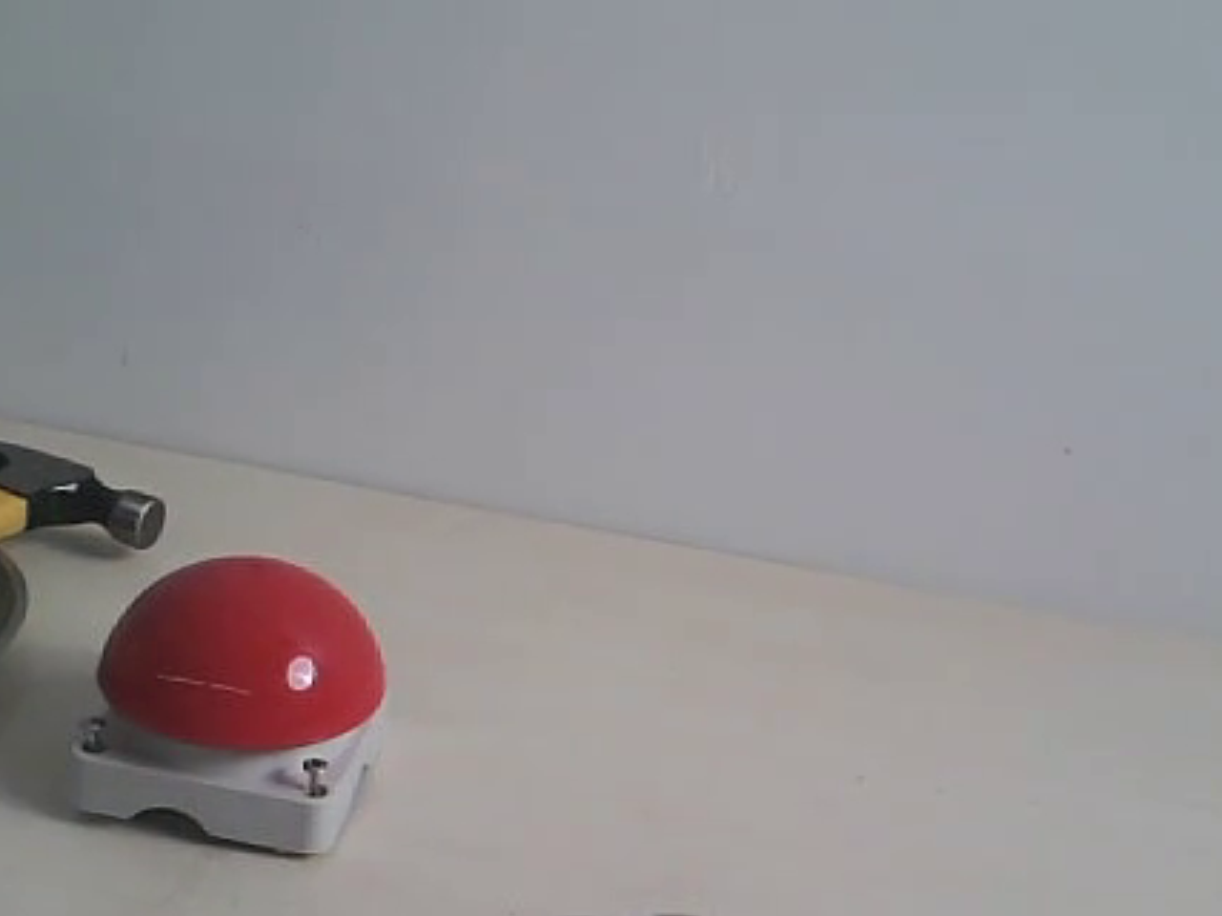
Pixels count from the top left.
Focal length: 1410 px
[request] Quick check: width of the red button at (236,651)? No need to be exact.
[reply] Approximately 8 centimeters.
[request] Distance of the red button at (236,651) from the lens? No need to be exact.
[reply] I'd estimate 43 centimeters.
